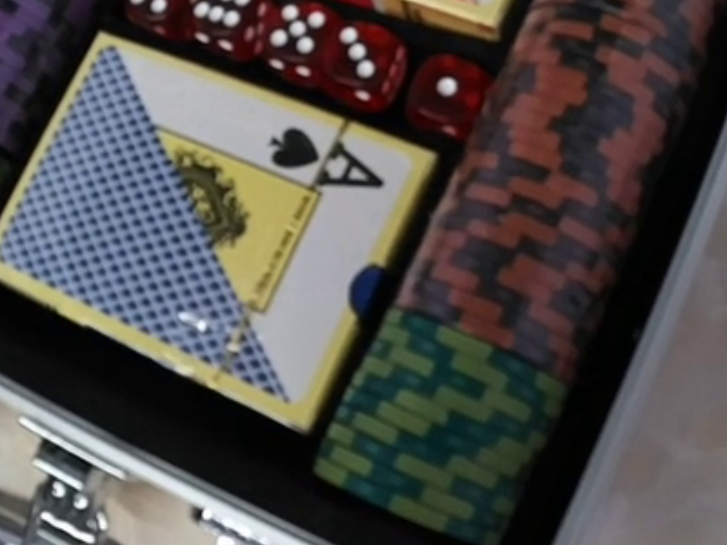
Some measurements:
Relative to the camera, the point at x=397, y=307 sits at a depth of 7.0 in.
The point at x=199, y=398 is at a depth of 7.5 in.
Looking through the camera, the point at x=337, y=49 is about 8.2 in away.
